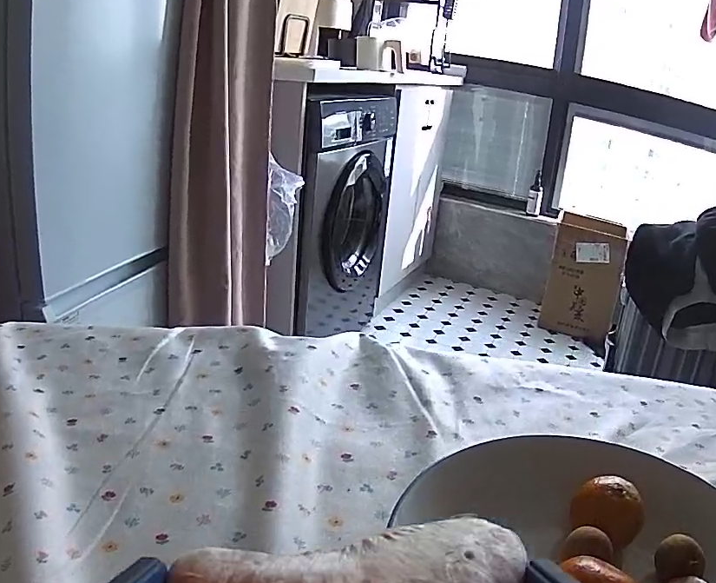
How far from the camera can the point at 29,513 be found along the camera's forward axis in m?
0.26

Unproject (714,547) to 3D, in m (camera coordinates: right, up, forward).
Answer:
(0.184, -0.121, 0.273)

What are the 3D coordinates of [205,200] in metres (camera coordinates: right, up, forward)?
(-0.282, 0.176, 1.179)

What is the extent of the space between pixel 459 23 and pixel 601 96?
691 millimetres

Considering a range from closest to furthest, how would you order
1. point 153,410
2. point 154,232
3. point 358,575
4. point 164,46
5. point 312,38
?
point 358,575
point 153,410
point 164,46
point 154,232
point 312,38

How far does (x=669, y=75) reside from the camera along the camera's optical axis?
7.807 ft

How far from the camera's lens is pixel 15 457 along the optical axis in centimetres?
30.2

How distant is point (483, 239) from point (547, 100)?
0.68 m

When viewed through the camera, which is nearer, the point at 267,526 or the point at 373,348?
the point at 267,526

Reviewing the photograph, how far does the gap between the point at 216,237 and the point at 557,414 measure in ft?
2.94

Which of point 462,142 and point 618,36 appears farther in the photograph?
point 462,142

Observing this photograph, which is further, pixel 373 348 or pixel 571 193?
pixel 571 193

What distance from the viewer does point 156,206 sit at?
1126 mm

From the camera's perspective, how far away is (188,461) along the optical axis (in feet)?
1.11

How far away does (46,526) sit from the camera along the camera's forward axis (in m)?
0.26

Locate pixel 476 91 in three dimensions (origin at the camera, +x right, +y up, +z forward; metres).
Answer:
(0.520, 0.907, 2.772)

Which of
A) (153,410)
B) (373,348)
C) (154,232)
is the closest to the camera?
(153,410)

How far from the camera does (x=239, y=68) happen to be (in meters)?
1.16

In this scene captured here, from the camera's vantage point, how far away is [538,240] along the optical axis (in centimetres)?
263.6

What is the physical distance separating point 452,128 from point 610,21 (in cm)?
87.4

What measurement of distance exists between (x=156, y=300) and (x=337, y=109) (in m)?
0.78

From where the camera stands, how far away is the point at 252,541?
0.28 m

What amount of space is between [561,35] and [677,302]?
180.0 cm
